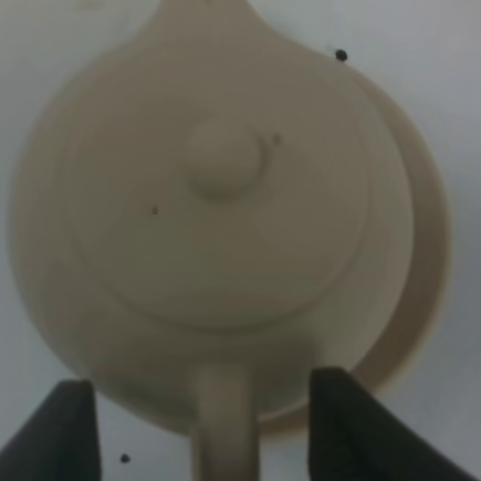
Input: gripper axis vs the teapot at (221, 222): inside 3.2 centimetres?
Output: Yes.
